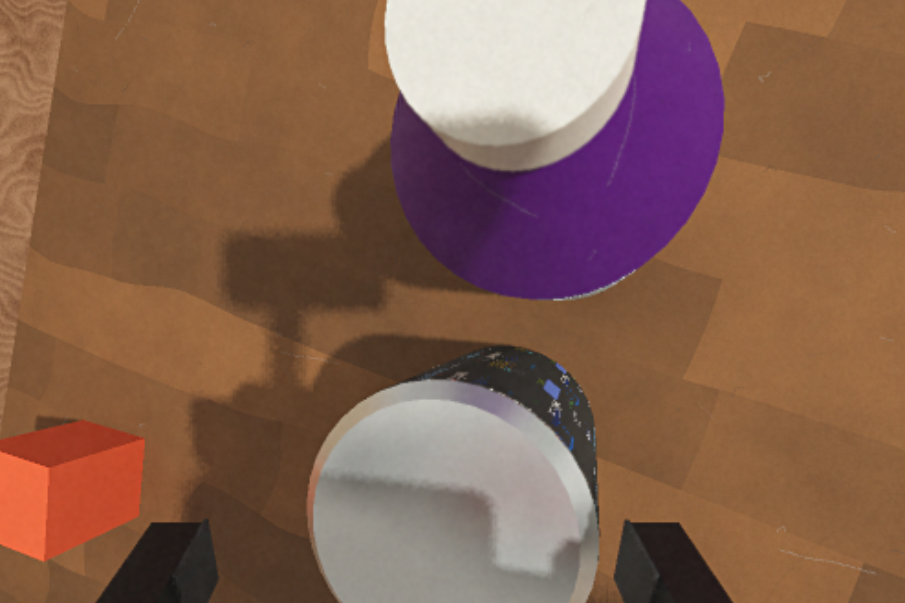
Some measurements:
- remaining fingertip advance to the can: 1.5 cm.
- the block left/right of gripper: Left.
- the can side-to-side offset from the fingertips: 1.0 cm right.
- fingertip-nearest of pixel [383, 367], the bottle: The bottle.
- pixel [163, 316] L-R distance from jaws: 13.3 cm left.
